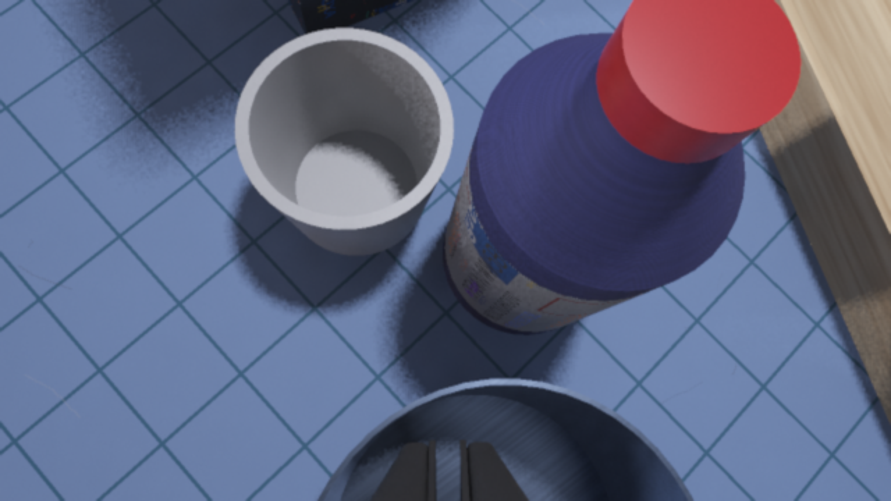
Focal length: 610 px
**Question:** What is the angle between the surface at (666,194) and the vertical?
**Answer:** About 33 deg.

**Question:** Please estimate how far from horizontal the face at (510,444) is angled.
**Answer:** About 0 deg.

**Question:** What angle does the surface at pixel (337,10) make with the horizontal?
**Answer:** About 90 deg.

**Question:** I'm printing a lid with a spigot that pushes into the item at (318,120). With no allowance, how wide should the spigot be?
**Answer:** About 0.06 metres.

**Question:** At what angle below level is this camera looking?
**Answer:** About 76 deg.

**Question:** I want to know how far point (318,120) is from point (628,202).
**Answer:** About 0.15 metres.

